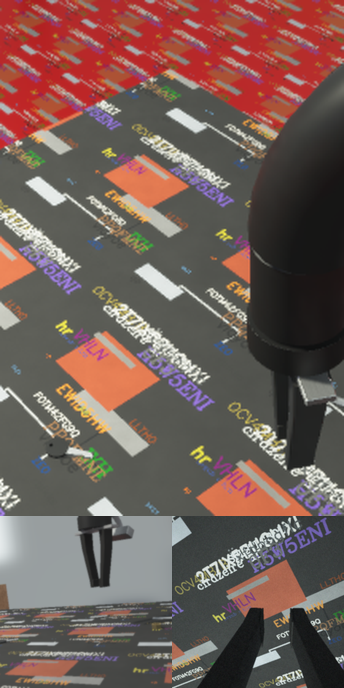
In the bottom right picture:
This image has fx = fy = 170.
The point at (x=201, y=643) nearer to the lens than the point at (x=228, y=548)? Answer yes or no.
no
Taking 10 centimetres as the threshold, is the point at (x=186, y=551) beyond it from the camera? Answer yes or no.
yes
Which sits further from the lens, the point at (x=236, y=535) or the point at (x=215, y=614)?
the point at (x=215, y=614)
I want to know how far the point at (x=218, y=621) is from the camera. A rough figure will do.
26 centimetres
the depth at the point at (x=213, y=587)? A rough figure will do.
24 centimetres
